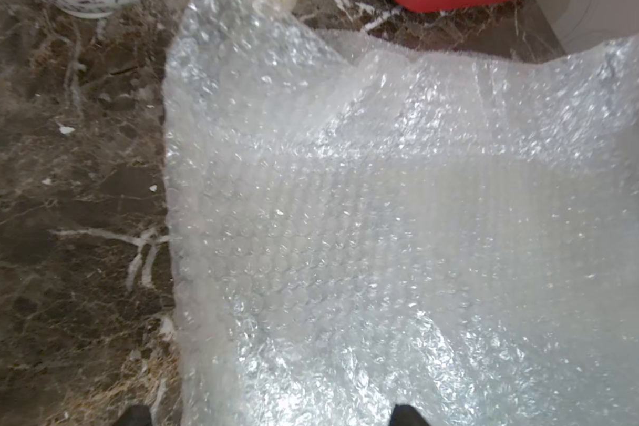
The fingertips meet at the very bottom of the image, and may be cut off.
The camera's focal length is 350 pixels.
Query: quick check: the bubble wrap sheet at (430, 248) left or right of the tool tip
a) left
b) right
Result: b
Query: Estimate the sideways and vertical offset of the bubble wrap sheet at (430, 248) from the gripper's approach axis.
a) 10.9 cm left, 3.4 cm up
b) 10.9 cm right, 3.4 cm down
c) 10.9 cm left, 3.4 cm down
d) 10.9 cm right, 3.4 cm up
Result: b
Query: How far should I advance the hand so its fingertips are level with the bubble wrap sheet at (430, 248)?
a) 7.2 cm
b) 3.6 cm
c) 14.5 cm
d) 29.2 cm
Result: c
